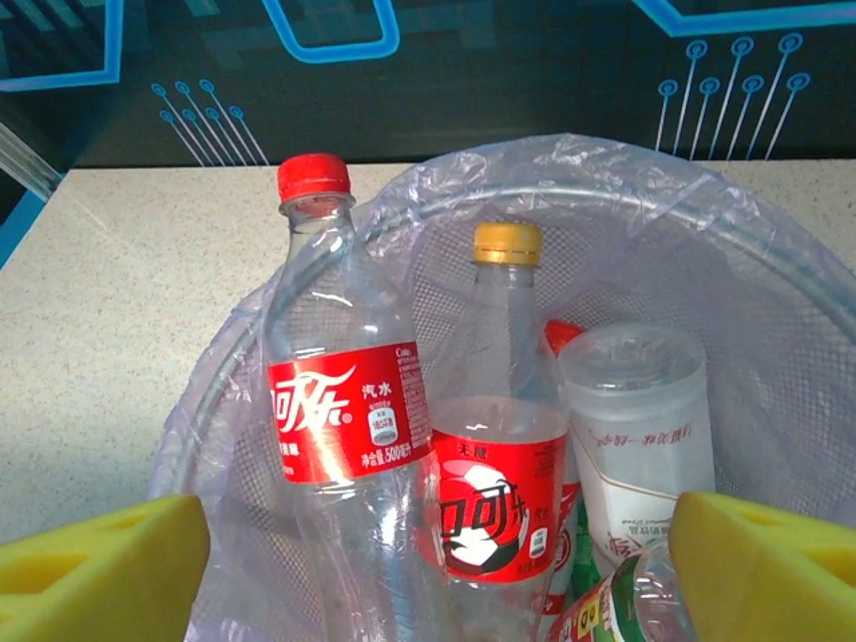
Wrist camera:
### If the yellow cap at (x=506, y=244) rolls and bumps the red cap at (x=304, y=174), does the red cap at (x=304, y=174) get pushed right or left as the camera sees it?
left

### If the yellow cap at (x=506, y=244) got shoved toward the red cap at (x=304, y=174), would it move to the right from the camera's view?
no

